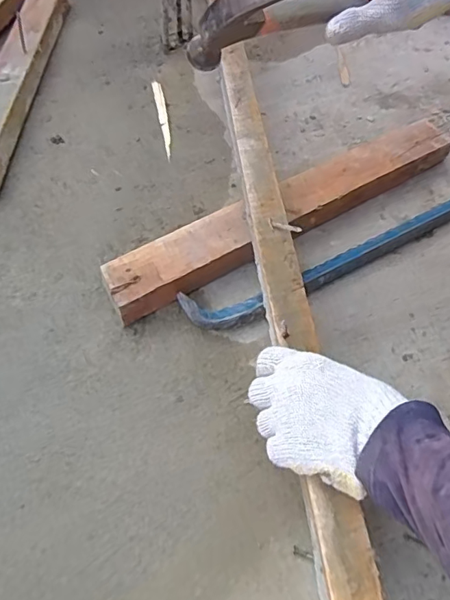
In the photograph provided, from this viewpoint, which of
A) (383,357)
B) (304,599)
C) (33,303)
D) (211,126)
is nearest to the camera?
(304,599)

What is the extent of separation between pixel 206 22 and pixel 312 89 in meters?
0.417

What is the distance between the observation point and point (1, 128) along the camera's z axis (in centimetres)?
67.5

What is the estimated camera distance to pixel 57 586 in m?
0.466

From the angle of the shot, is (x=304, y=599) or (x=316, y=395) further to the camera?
(x=304, y=599)

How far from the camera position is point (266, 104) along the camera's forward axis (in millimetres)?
735

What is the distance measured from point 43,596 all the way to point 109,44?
765 millimetres

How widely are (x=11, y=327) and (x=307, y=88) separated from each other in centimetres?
53.0

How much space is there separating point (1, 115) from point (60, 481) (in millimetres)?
475

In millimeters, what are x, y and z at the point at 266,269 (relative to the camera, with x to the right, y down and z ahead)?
(41, -31, 481)

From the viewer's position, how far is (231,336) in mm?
558

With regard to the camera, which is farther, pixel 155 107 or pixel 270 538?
pixel 155 107

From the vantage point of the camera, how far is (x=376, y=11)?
0.387 m

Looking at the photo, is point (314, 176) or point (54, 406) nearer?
point (54, 406)

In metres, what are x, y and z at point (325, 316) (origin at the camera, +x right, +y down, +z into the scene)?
(0.112, 0.016, 0.562)

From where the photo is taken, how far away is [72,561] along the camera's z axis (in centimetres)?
47.4

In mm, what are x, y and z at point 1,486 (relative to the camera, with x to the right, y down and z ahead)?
(-194, 158, 507)

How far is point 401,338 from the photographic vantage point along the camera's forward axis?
0.545 m

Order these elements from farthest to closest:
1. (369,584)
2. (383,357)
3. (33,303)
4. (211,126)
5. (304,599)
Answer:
(211,126) → (33,303) → (383,357) → (304,599) → (369,584)

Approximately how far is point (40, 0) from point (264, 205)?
2.145 feet

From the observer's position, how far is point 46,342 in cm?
57.4

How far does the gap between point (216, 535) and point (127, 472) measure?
9.8cm

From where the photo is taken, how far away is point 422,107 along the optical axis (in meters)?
0.717
